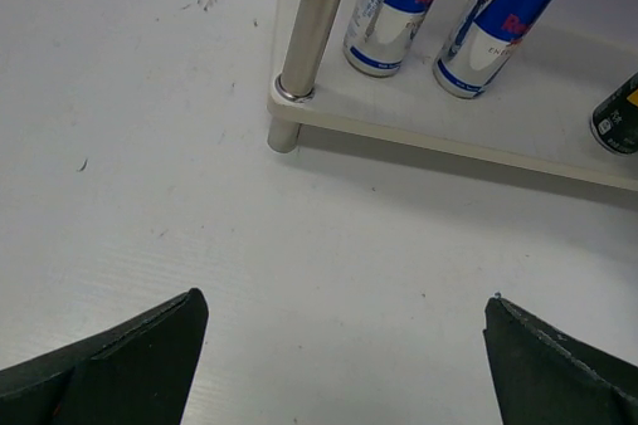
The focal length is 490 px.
<question>What's the forward offset of the dark can near column 634, row 116 from the fingertips along the tool axis?
[A] 28 cm
[B] 9 cm
[C] 16 cm</question>
<answer>[A]</answer>
<question>left or right for the dark can near column 634, row 116
[A] right
[B] left</question>
<answer>[A]</answer>
